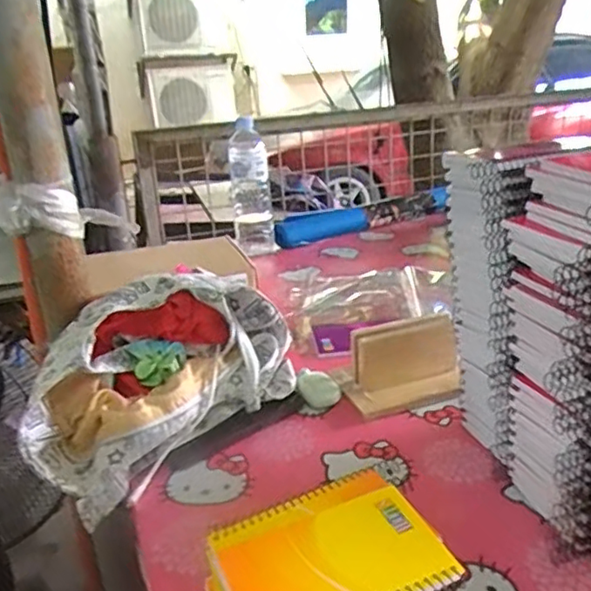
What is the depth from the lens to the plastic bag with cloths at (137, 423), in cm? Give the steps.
Opposite edges: (26, 463), (265, 296)
Actual size across the view ≈ 31.1 cm
Size in pixels = √((265 − 26)² + (463 − 296)²) = 292 px
Focal length ≈ 610 px
Depth = focal length × actual size / size in pixels = 610 × 31.1 / 292 = 65.0 cm
